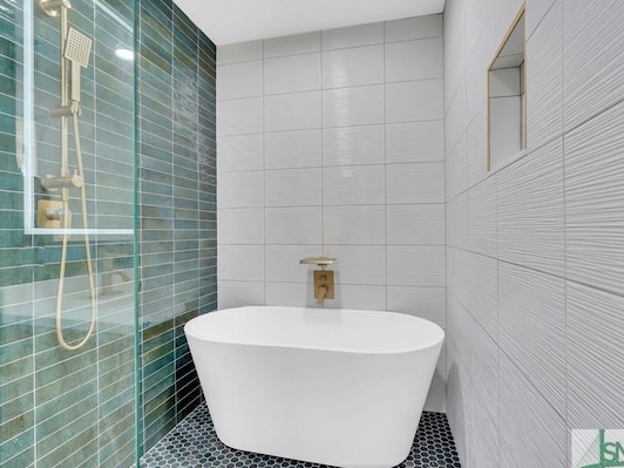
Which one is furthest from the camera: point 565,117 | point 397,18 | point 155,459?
point 397,18

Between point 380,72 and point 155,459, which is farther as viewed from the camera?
point 380,72

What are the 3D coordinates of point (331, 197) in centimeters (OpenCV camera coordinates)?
(13, -25, 236)

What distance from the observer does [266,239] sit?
8.10ft

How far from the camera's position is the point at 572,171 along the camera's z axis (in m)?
0.62

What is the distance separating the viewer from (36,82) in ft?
3.93

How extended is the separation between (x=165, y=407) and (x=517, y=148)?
84.9 inches

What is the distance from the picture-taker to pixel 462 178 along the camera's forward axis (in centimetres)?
162

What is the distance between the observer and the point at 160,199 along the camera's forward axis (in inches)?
77.5

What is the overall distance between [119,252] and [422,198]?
173cm

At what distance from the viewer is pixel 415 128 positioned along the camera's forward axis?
87.9 inches

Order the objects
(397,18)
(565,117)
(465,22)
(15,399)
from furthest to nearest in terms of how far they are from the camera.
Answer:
(397,18) → (465,22) → (15,399) → (565,117)

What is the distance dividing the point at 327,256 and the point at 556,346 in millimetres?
1726

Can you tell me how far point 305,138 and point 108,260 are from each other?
1.48m

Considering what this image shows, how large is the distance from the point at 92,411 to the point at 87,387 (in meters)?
0.09

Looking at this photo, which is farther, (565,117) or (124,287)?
(124,287)

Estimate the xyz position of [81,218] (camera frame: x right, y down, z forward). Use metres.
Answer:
(-0.86, -0.06, 1.31)

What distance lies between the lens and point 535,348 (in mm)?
790

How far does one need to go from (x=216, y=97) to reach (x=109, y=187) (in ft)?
4.94

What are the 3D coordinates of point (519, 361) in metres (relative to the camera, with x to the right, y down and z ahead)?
(0.54, 0.33, 0.90)

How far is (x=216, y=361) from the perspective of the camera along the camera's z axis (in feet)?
5.46

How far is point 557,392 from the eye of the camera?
685mm

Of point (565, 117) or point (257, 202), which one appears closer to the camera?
point (565, 117)
